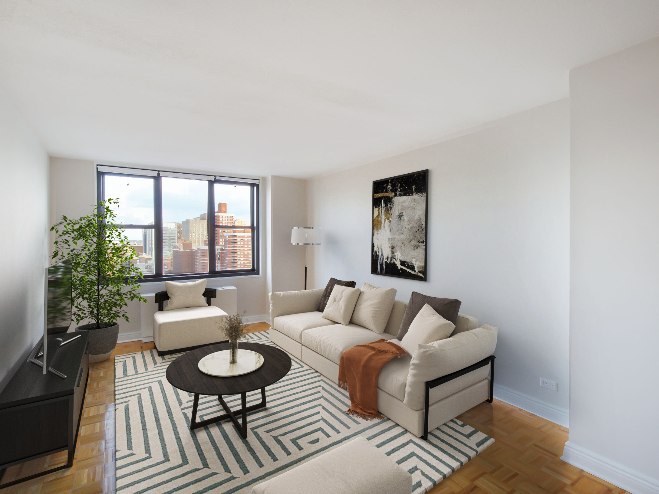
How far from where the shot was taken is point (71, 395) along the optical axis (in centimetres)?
207

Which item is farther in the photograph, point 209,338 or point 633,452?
point 209,338

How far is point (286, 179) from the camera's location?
19.3ft

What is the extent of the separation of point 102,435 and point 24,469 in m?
0.46

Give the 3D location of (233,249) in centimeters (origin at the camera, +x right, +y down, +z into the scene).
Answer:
(-169, 5, 578)

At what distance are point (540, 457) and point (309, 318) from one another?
2593 millimetres

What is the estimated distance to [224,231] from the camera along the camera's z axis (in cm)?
567

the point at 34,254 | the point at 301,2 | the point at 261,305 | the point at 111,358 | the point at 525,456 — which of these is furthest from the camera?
the point at 261,305

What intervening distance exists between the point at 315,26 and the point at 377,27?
1.06 ft

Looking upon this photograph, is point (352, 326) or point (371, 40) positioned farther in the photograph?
point (352, 326)

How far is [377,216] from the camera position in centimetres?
448

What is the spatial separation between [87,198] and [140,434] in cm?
343

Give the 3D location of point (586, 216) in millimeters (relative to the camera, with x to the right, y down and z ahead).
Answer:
(1650, -198, 2221)

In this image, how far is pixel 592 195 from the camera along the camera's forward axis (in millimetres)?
2196

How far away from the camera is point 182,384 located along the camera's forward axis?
2.36 m

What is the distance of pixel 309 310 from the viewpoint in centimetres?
466

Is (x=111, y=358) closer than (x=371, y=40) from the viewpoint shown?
No

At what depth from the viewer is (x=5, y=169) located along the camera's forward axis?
245cm

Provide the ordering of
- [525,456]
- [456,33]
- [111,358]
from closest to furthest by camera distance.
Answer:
[456,33] < [525,456] < [111,358]

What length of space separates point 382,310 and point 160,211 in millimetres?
3672

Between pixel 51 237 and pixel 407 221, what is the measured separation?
15.0 ft

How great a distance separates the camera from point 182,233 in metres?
5.29

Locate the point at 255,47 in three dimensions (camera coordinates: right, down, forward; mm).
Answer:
(-433, -1155, 1917)
